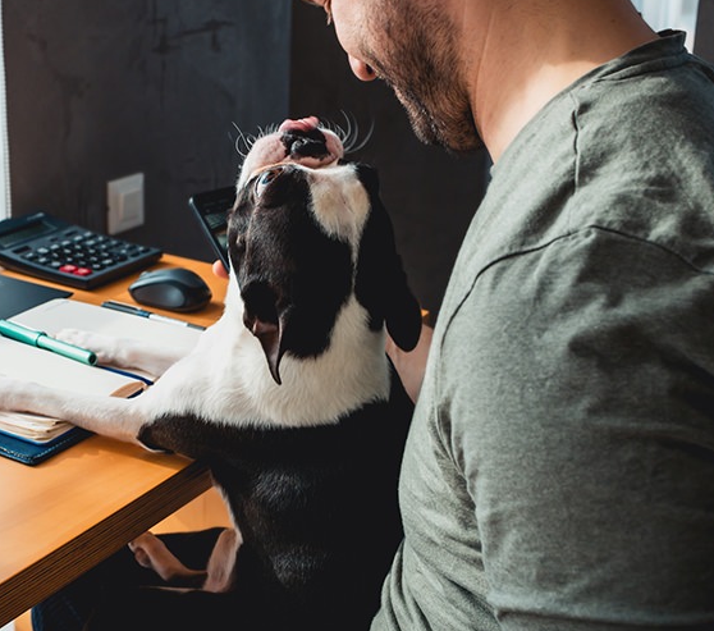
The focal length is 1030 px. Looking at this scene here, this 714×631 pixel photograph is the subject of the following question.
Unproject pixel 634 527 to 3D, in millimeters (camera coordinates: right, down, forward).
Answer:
(163, 125, 614)

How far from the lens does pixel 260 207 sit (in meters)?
1.12

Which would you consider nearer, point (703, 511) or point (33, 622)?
point (703, 511)

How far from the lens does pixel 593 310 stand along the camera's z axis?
0.63 metres

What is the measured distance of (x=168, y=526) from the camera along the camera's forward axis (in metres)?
1.71

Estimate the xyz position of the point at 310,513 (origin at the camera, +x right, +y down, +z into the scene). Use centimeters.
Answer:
(-5, 21, 109)

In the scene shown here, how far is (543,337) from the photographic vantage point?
2.08 feet

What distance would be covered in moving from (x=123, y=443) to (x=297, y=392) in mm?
198

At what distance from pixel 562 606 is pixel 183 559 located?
836mm

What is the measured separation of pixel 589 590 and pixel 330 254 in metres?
0.55

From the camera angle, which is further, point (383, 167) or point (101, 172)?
point (383, 167)

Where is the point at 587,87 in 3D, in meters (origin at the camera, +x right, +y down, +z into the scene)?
(0.17, -0.17, 0.75)

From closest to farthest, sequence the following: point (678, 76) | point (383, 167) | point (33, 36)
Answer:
point (678, 76) → point (33, 36) → point (383, 167)

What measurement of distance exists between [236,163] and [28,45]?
0.71 metres

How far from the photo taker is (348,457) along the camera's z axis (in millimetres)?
1104

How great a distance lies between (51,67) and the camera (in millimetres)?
1776

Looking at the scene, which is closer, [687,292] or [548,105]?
[687,292]

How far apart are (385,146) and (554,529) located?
7.21 feet

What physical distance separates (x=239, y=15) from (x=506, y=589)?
1796mm

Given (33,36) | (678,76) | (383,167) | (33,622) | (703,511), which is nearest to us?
(703,511)

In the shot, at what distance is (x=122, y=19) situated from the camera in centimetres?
191

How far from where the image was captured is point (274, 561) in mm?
1119

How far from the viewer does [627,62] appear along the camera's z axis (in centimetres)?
75
